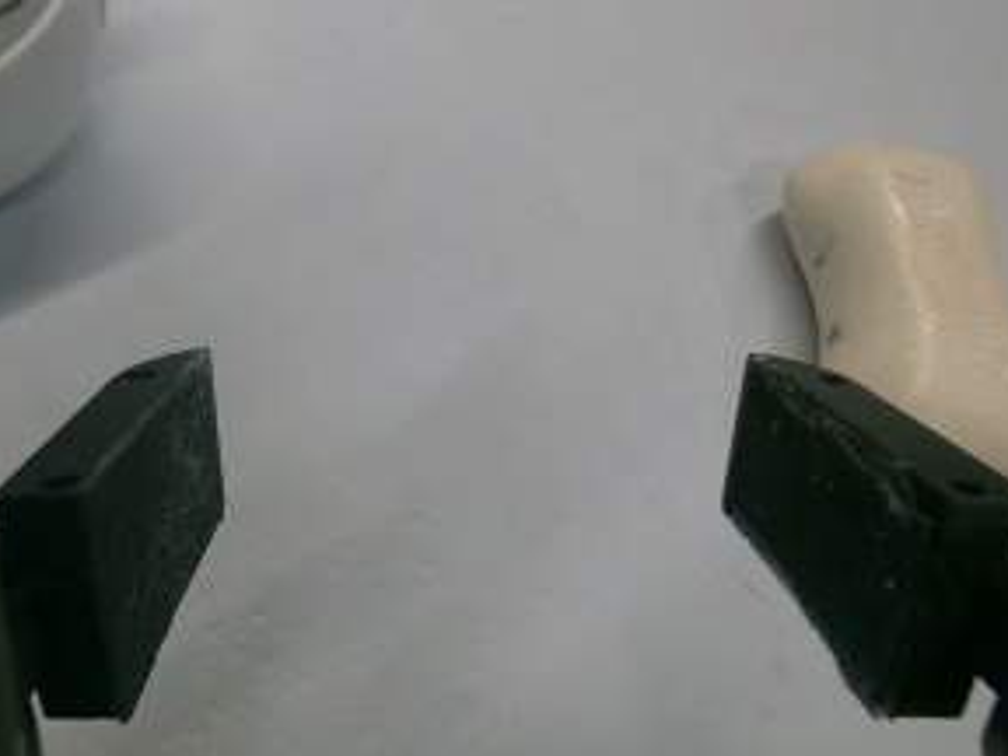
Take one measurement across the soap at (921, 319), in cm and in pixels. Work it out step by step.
Real size ≈ 4.3 cm
Opposite edges: (821, 353), (1007, 290)
Size in pixels = sqrt((1007 - 821)^2 + (353 - 290)^2) = 196 px
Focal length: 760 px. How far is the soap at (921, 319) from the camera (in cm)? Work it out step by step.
Distance = focal length * real size / size in pixels = 760 * 4.3 / 196 = 16.7 cm
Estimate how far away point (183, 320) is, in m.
0.172
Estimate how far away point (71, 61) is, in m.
0.149
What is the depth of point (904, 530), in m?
0.074
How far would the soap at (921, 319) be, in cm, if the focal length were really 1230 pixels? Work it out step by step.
Distance = focal length * real size / size in pixels = 1230 * 4.3 / 196 = 27.0 cm
